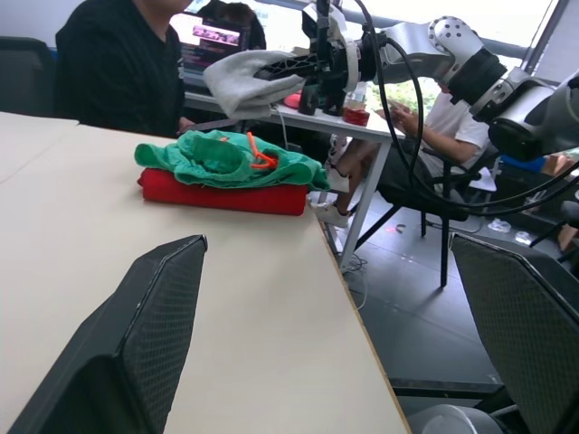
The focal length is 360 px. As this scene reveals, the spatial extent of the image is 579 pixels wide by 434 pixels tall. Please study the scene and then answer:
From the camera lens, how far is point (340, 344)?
301mm

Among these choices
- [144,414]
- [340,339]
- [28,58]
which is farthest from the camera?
[28,58]

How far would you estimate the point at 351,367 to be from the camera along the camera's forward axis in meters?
0.283

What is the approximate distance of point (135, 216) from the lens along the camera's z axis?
0.400m

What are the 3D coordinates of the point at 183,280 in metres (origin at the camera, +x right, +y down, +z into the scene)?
(-0.024, 0.015, 0.083)

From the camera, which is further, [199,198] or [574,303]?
[199,198]

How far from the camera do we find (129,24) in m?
0.858

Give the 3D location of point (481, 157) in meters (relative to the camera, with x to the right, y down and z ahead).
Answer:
(0.661, -0.199, 1.206)

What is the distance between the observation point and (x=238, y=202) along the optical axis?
0.471 metres

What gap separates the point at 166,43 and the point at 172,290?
3.298 ft

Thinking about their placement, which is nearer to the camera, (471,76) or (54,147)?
(471,76)

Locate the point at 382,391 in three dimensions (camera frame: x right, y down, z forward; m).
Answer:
(0.072, 0.134, 0.269)

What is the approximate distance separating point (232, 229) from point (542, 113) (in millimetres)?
339

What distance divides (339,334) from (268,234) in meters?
0.162

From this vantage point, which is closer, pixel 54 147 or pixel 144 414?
pixel 144 414

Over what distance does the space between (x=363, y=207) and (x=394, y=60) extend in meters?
0.875

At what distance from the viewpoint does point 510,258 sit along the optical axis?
7.4cm

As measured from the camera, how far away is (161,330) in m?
0.068

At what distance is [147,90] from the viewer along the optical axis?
899 mm

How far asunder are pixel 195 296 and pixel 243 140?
42.7 centimetres

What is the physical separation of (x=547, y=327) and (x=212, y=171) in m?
0.428

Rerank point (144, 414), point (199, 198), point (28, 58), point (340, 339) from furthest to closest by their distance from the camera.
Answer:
point (28, 58) > point (199, 198) > point (340, 339) > point (144, 414)

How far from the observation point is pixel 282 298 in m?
0.334
